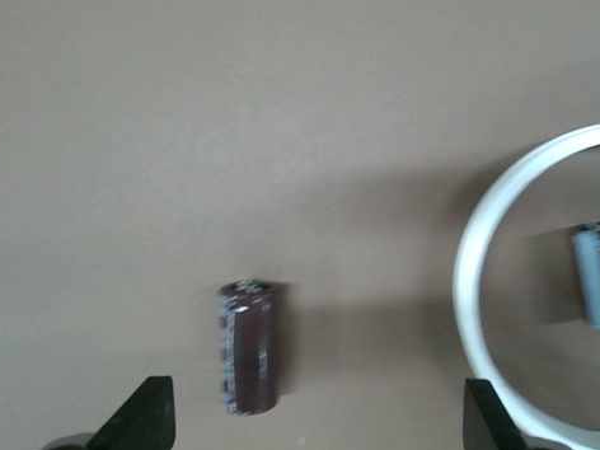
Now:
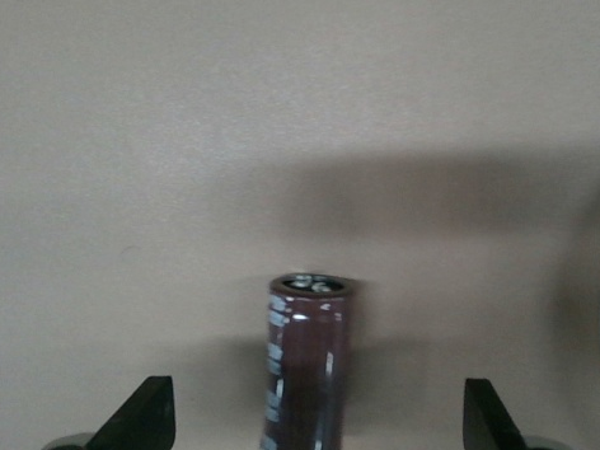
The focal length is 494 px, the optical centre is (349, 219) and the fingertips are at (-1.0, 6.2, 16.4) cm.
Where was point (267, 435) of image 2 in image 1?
[223, 391]
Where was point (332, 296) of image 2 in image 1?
[263, 293]
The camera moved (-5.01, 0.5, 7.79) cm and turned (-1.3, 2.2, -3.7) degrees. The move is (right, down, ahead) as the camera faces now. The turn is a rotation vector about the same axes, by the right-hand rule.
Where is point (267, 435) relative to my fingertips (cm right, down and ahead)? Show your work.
Match in image 1: (223, 391)
Lens distortion: small
Corrected for the turn = (223, 391) rotated by (1.3, -2.2, 3.7) degrees = (193, 371)
Parallax in x = 193 - 267 = -74 px
Pixels from centre = 193 - 349 = -156 px
Depth = (focal length * move right - pixels from centre * move ahead) / parallax = (494 * (-5.01) - (-156) * 7.79) / (-74) = (-2474.94 - (-1215.24)) / (-74) = -1259.7 / (-74) = 17.0 cm
Right of the camera = (x - centre x) * depth / focal length = (267 - 349) * 17.0 / 494 = -2.8 cm
Down from the camera = (y - centre y) * depth / focal length = (435 - 219) * 17.0 / 494 = 7.4 cm
Offset = (right, down, depth) - fingertips = (-2.8, 7.4, 17.0) - (-1.0, 6.2, 16.4) = (-1.8, 1.2, 0.6) cm
Would closing now pinch that exact spot? maybe
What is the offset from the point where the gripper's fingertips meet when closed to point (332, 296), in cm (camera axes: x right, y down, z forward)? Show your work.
Match in image 1: (263, 293)
Lens distortion: small
Corrected for the turn = (263, 293) rotated by (1.3, -2.2, 3.7) degrees = (239, 276)
Parallax in x = 239 - 332 = -93 px
Pixels from centre = 239 - 349 = -110 px
Depth = (focal length * move right - pixels from centre * move ahead) / parallax = (494 * (-5.01) - (-110) * 7.79) / (-93) = (-2474.94 - (-856.9)) / (-93) = -1618.04 / (-93) = 17.4 cm
Right of the camera = (x - centre x) * depth / focal length = (332 - 349) * 17.4 / 494 = -0.6 cm
Down from the camera = (y - centre y) * depth / focal length = (296 - 219) * 17.4 / 494 = 2.7 cm
Offset = (right, down, depth) - fingertips = (-0.6, 2.7, 17.4) - (-1.0, 6.2, 16.4) = (0.4, -3.5, 1.0) cm
Would closing now pinch that exact spot? no
